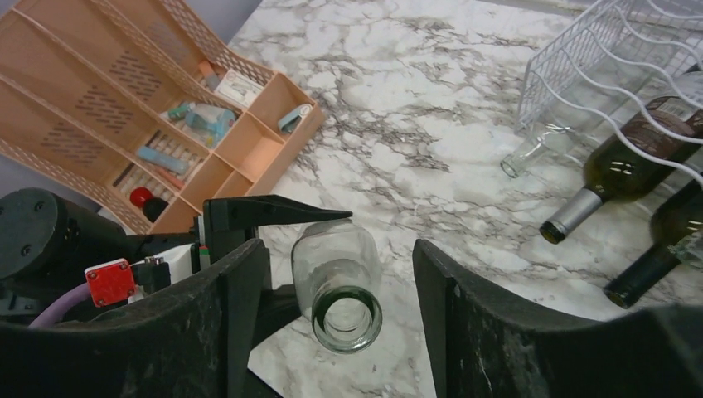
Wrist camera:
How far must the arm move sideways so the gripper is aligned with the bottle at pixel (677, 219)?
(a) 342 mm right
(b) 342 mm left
a
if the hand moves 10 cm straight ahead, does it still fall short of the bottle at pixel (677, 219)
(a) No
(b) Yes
b
